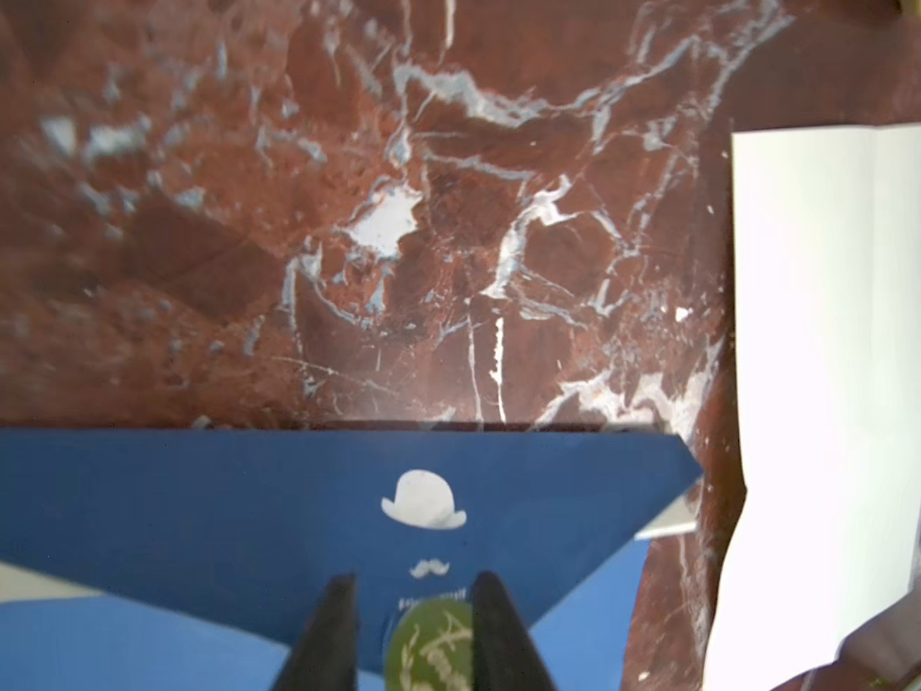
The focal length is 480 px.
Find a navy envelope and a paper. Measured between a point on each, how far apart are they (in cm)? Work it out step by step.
Navy envelope: pixel (259, 488), depth ~ 11.0 cm
Paper: pixel (847, 200), depth ~ 20.0 cm
Difference across the image ~ 23.6 cm
Depth difference = 20.0 - 11.0 = 9.0 cm
Distance = sqrt(difference across the image**2 + depth difference**2) = sqrt(23.6**2 + 9.0**2) = 25.3 cm
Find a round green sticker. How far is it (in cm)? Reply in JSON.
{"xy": [428, 662], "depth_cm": 9.2}
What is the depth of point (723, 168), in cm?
17.2
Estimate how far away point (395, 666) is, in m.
0.09
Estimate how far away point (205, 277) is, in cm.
11.0
